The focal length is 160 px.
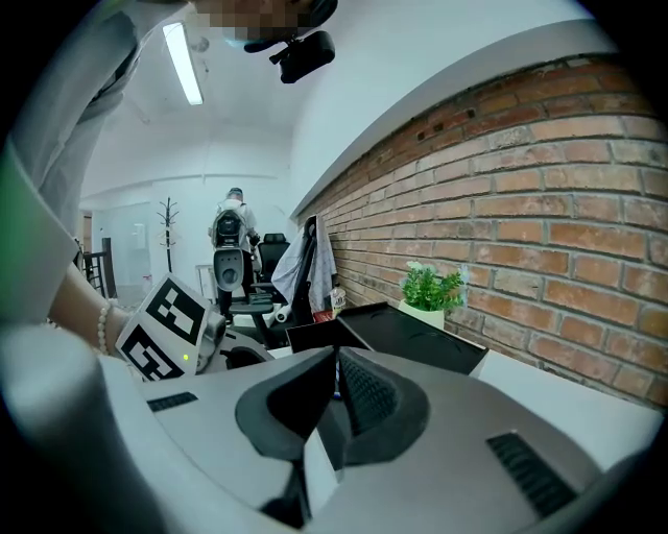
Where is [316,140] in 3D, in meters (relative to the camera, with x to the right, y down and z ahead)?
(-0.153, -1.040, 1.029)

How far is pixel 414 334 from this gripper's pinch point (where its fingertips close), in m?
0.209

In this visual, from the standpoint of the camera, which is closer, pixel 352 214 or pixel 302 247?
pixel 352 214

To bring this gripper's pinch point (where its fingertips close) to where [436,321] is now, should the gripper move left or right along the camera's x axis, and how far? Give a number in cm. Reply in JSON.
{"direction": "right", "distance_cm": 24.3}

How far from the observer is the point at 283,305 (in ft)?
4.047

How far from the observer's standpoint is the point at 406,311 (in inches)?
14.17

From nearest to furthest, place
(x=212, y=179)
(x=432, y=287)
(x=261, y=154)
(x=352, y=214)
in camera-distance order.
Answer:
(x=432, y=287) → (x=352, y=214) → (x=212, y=179) → (x=261, y=154)

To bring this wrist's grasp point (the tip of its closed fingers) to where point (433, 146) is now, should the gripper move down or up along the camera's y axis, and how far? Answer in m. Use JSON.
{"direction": "up", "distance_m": 0.467}

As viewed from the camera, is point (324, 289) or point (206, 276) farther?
point (206, 276)

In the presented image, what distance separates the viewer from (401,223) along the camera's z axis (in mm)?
565

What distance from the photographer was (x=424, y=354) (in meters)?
0.194

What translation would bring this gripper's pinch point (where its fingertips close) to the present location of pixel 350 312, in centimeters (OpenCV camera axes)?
(3.8, 3.7, 22.2)

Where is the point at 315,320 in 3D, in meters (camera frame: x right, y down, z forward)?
(-0.131, 0.325, 0.979)

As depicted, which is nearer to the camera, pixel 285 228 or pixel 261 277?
pixel 261 277

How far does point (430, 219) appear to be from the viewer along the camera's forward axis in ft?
1.469

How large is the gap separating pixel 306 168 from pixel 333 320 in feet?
4.957

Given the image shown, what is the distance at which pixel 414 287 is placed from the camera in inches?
14.10

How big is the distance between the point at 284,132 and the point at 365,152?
256.8cm

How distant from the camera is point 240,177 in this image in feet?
6.732

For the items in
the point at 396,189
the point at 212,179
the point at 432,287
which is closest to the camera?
the point at 432,287

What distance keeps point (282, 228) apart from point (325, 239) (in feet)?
5.596

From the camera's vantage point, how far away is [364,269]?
80.7cm

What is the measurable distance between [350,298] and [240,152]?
111.97 inches

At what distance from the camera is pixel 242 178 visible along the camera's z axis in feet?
6.786

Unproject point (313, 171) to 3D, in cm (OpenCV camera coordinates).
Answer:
(-17.7, -79.0, 111.6)

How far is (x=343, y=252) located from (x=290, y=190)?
1.781 m

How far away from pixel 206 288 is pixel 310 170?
2.254m
